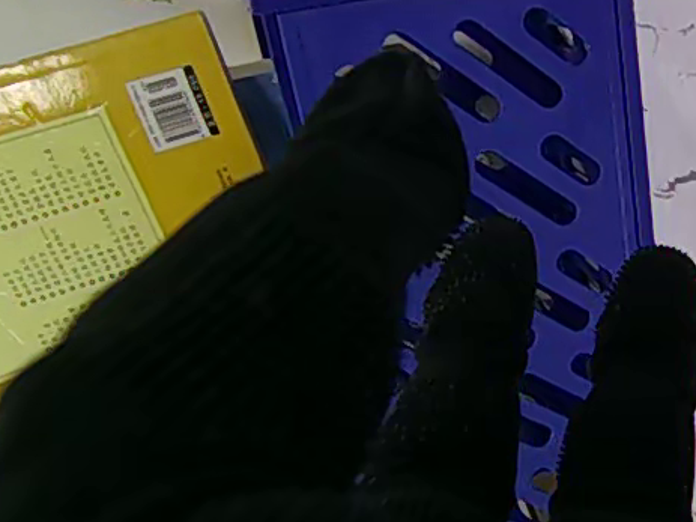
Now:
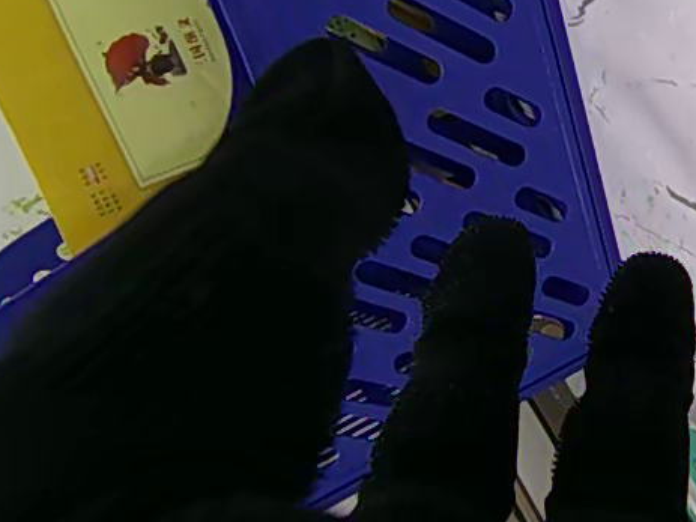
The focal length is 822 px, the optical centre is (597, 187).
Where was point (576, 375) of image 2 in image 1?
out of view
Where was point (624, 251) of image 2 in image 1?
hidden
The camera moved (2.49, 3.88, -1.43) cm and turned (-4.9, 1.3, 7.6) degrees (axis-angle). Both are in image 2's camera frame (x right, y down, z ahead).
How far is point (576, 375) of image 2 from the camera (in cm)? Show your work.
Match in image 1: out of view, so can't triangulate
Depth ≈ 40.6 cm
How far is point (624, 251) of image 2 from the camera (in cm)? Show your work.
Match in image 1: hidden, so can't triangulate
Depth ≈ 37.9 cm
